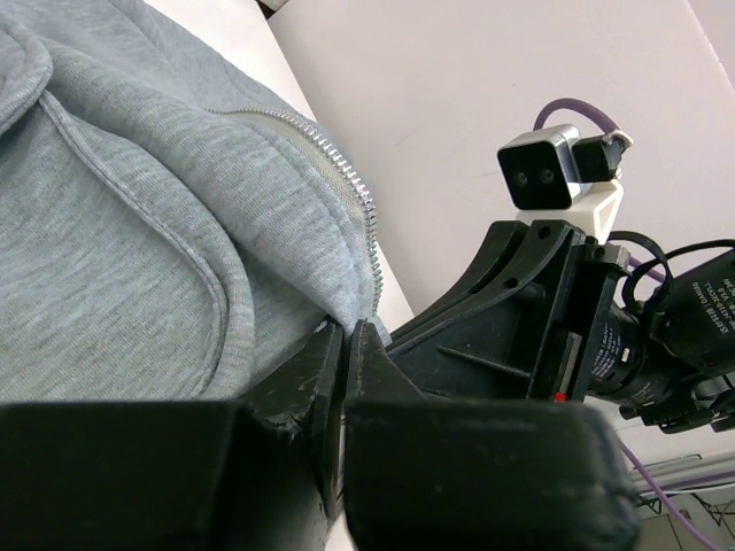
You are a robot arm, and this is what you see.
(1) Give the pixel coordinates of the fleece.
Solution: (138, 230)
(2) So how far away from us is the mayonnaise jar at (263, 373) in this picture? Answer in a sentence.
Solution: I don't see a mayonnaise jar.
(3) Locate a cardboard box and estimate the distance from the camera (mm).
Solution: I don't see any cardboard box in this image.
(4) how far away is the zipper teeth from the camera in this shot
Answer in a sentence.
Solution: The camera sees the zipper teeth at a depth of 157mm.
